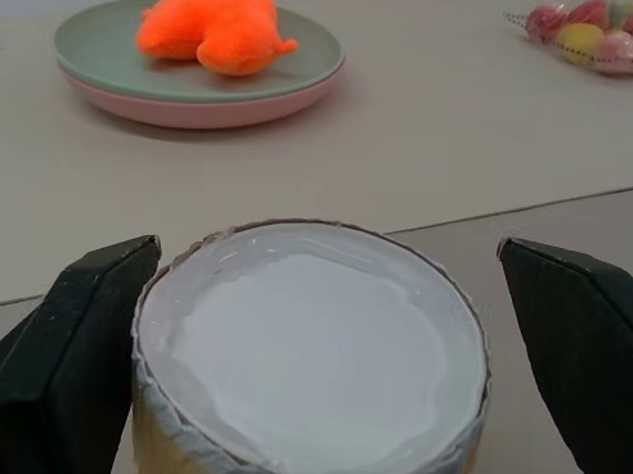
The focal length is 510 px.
the spot at pixel 363,111 observed depth: 33.7 centimetres
the spot at pixel 416,406 or the spot at pixel 232,112 in front: the spot at pixel 416,406
depth reading for the spot at pixel 631,306: 7.1 centimetres
